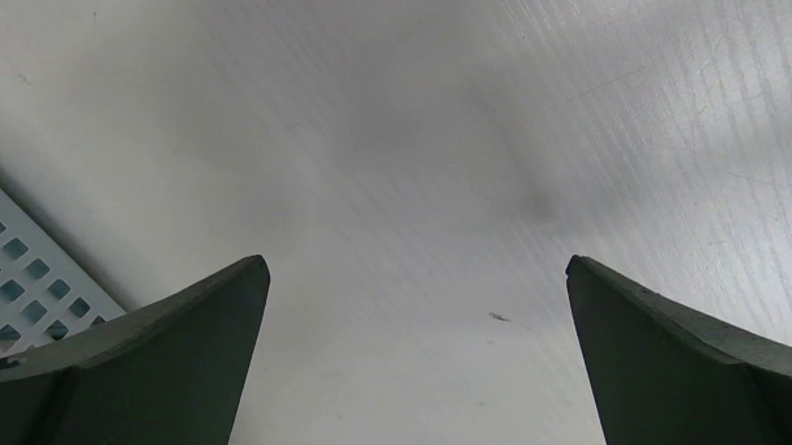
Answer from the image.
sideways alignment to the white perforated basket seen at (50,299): 13.8 cm left.
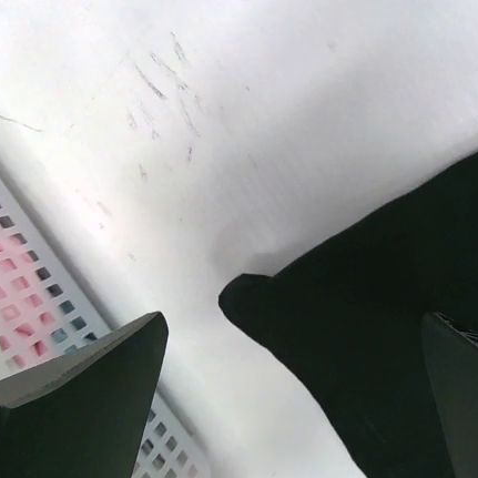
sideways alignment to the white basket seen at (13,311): 13.0 cm left.
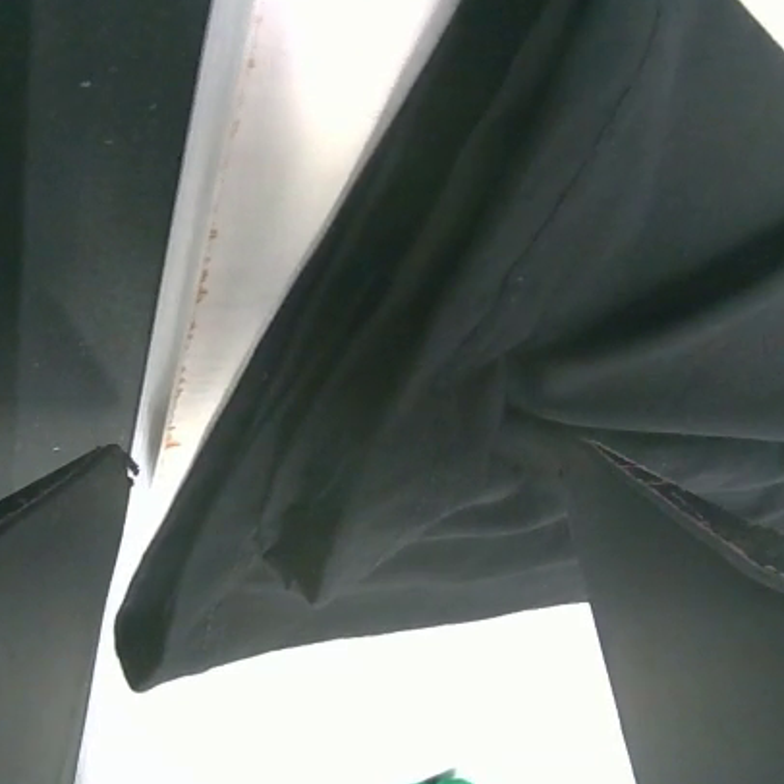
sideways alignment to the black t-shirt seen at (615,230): 5.0 cm right.
